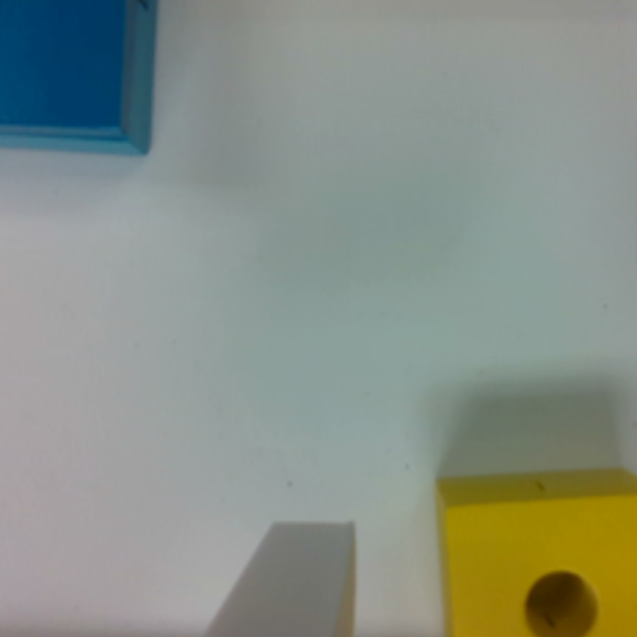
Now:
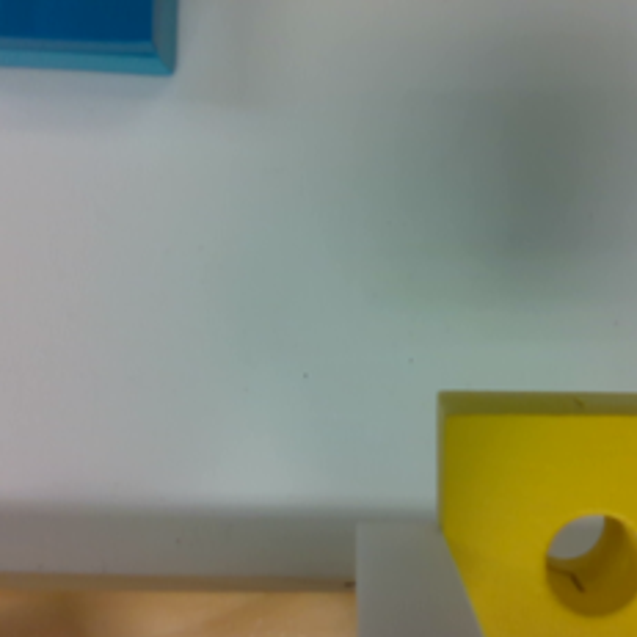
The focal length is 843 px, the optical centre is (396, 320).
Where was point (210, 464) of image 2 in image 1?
[187, 583]
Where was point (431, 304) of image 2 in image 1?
[432, 403]
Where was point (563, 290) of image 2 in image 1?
[578, 388]
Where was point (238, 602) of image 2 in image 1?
out of view
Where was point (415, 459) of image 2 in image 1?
[414, 575]
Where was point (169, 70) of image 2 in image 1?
[143, 150]
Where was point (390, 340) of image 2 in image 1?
[386, 443]
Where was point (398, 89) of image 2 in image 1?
[395, 169]
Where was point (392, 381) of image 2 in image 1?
[390, 489]
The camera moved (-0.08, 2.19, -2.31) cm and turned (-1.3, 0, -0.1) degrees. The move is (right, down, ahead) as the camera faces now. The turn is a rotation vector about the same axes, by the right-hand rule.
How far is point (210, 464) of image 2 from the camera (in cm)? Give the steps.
In image 1: (187, 583)
Lens distortion: small
With the camera's turn undone = (187, 583) rotated by (1.3, 0, 0.1) degrees = (188, 562)
Shift in y = 562 - 464 = 98 px
Pixels from centre = 562 - 320 = 242 px
Depth = (focal length · move down - pixels from centre · move ahead) / shift = (843 · 2.19 - 242 · (-2.31)) / 98 = (1846.17 - (-559.02)) / 98 = 2405.19 / 98 = 24.5 cm
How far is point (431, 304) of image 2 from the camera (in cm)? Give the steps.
In image 1: (432, 403)
Lens distortion: small
With the camera's turn undone = (432, 403) rotated by (1.3, 0, 0.1) degrees = (432, 384)
Shift in y = 384 - 304 = 80 px
Pixels from centre = 384 - 320 = 64 px
Depth = (focal length · move down - pixels from centre · move ahead) / shift = (843 · 2.19 - 64 · (-2.31)) / 80 = (1846.17 - (-147.84)) / 80 = 1994.01 / 80 = 24.9 cm
